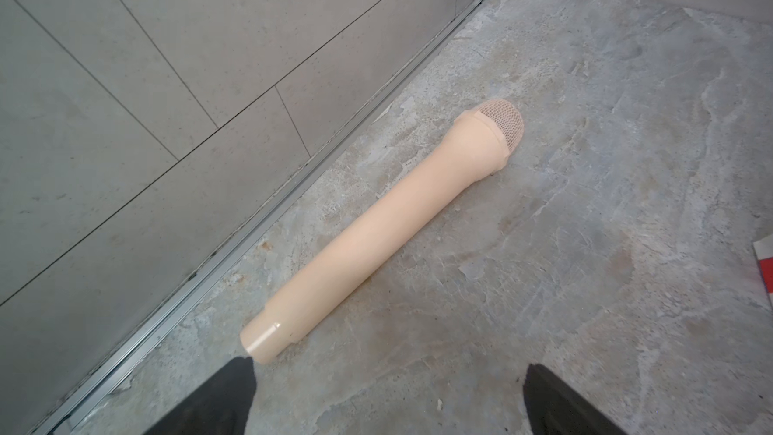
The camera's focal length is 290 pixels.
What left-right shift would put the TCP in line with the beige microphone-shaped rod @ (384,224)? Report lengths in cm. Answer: 0.2 to the left
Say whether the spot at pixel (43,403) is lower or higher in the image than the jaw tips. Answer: lower
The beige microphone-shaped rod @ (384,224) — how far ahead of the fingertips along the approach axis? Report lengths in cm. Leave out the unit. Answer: 10.3
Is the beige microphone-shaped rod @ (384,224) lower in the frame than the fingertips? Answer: no
